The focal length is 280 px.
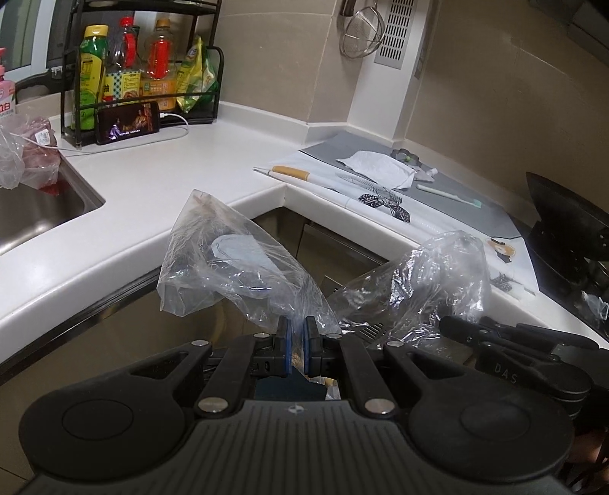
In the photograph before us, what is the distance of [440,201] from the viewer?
1.798ft

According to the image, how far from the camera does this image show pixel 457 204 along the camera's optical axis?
567 millimetres

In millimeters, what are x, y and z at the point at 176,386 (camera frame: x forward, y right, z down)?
(65, -33, 35)

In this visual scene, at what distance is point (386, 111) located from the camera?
2.344ft

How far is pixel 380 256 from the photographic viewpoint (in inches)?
16.42

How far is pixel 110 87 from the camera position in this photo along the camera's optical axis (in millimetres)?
448

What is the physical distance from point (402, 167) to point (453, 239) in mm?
352

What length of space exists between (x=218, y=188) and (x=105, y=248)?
0.613ft

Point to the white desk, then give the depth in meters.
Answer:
[160, 175], 0.392 meters

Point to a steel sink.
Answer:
(34, 217)

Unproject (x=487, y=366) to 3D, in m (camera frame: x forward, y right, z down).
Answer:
(0.155, 0.129, 0.077)

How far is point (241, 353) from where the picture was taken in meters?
0.089

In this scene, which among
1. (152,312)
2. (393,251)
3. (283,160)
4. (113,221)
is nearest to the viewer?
(113,221)

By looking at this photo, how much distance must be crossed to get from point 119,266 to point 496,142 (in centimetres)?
98.2

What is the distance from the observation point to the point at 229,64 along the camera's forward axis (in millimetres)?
648

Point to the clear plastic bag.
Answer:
[228,262]

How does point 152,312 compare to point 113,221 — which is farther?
point 152,312

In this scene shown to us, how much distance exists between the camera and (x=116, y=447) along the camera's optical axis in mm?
39

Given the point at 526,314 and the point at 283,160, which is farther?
the point at 283,160

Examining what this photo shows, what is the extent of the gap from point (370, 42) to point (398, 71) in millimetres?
123
